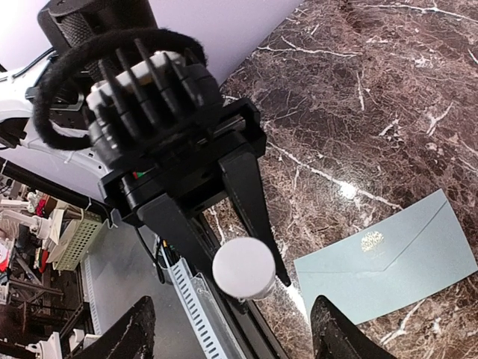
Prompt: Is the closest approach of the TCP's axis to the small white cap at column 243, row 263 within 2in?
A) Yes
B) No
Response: A

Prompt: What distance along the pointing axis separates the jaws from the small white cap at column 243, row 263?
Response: 0.9cm.

